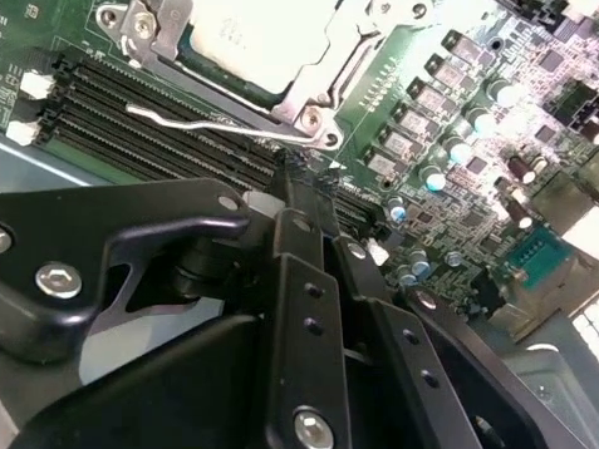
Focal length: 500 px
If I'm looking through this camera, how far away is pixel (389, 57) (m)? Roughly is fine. Depth: 0.18 m.
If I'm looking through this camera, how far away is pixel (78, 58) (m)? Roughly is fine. Depth: 0.17 m.
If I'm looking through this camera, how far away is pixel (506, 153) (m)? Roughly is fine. Depth: 0.21 m.
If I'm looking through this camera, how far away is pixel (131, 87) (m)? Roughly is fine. Depth: 0.18 m.
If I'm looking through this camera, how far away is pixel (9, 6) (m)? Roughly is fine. Depth: 0.17 m.
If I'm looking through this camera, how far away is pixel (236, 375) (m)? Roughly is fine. Depth: 0.07 m.
